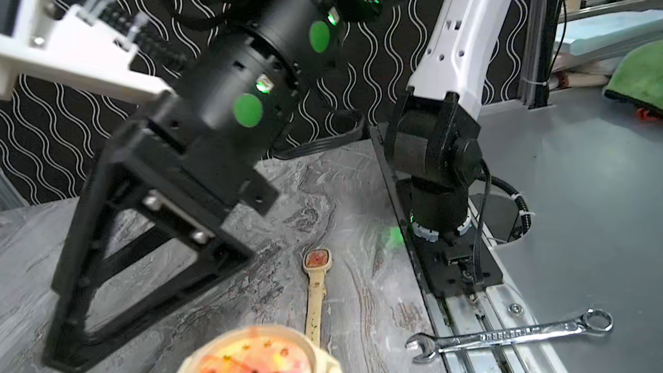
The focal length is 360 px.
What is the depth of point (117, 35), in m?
0.156
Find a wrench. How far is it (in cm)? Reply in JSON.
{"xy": [594, 322], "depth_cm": 31.4}
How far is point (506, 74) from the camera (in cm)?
65.9
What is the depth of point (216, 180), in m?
0.148
